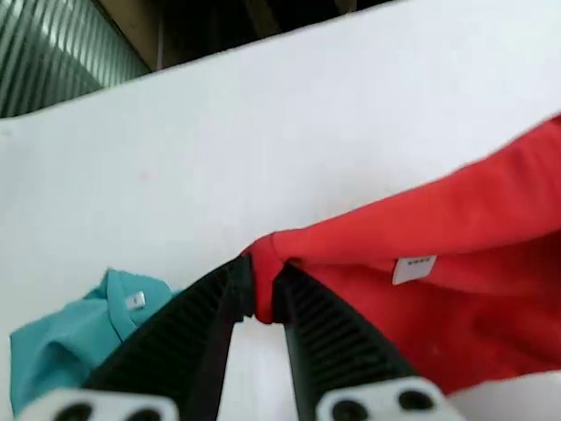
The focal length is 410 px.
Prompt: Which is nearer to us in this shot, pixel (58, 109) or pixel (518, 89)?
Response: Pixel (518, 89)

Prompt: Which is nearest the camera out of pixel (309, 215) and the teal shirt at (73, 339)?
Response: The teal shirt at (73, 339)

Prompt: Pixel (51, 287) is how far from the camera (cm)? Round it.
Response: 44 cm

Prompt: Which is closest to the camera between pixel (414, 394) and pixel (129, 168)?
Response: Pixel (414, 394)

Prompt: Say how far the teal shirt at (73, 339) is from pixel (51, 287). Use cm. Round it.
Response: 15 cm

Prompt: How far apart are pixel (129, 168) and pixel (414, 394) in real space, point to point (cm)? Round it.
Response: 47 cm

Prompt: What is the depth value of pixel (162, 351) (cm)? Round it.
Response: 9 cm

Prompt: Taking depth into account, what's the distance between pixel (309, 215) and pixel (58, 109) (cm)? Round it.
Response: 42 cm

